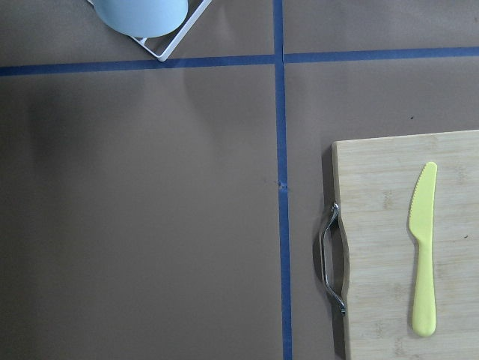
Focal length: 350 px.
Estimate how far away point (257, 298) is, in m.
0.371
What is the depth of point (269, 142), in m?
0.369
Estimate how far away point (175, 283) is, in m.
0.374
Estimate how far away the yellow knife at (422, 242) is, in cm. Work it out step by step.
Physical span ≈ 16.9 cm
Endpoints: (422, 336), (423, 169)
Span in the image = sqrt((423 - 422)^2 + (336 - 169)^2) = 167 px
Distance = focal length * physical span / span in the image = 350 * 16.9 / 167 = 35.4 cm
